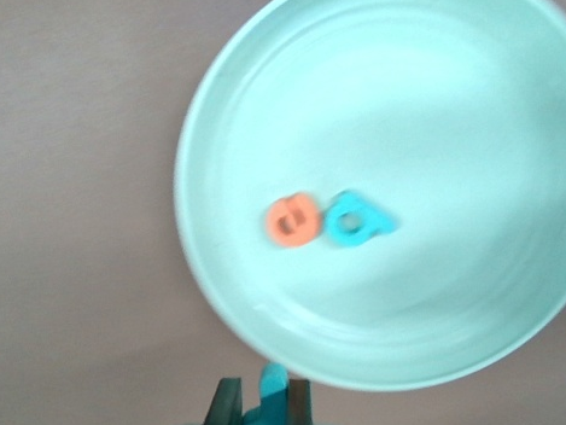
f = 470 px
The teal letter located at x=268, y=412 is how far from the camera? Roughly 14.2 cm.
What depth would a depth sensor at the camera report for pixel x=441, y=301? I'd say 24.4 cm.
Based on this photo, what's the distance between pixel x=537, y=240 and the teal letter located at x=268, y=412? approx 16.5 cm
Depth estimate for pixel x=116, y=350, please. Roughly 26.0 cm from the viewpoint.
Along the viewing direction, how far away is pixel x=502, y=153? Looks like 22.5 cm.
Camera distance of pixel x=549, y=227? Estimated at 22.5 cm.
